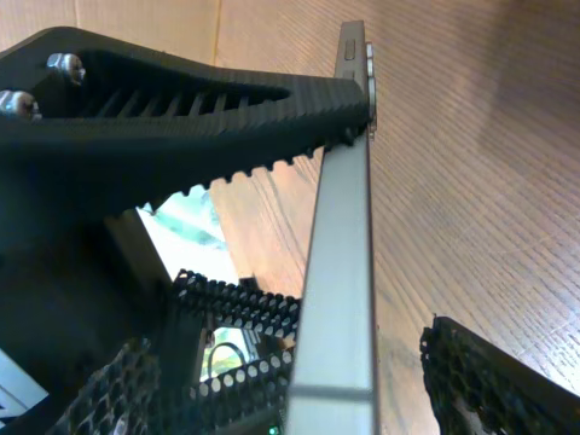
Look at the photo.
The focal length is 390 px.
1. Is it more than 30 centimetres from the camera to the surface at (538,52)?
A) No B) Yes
A
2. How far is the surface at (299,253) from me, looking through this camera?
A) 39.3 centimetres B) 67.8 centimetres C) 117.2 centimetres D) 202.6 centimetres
A
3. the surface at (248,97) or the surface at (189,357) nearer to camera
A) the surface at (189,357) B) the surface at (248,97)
B
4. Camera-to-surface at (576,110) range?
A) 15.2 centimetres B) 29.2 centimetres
A
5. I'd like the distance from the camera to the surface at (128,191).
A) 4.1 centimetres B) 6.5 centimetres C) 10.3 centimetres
B
